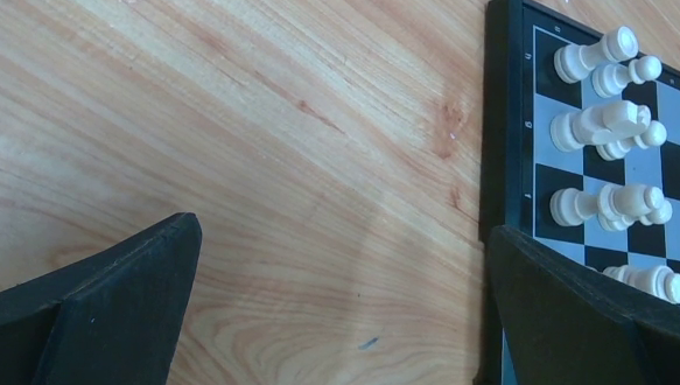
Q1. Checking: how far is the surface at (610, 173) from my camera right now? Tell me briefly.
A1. Looks like 23.6 centimeters.

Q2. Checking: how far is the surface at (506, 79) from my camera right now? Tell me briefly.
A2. Looks like 21.3 centimeters.

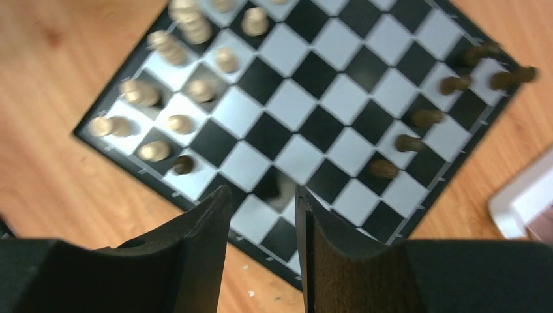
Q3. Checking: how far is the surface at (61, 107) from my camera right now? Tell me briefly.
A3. Looks like 22.7 centimeters.

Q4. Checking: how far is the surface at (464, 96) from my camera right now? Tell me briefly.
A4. Looks like 24.5 centimeters.

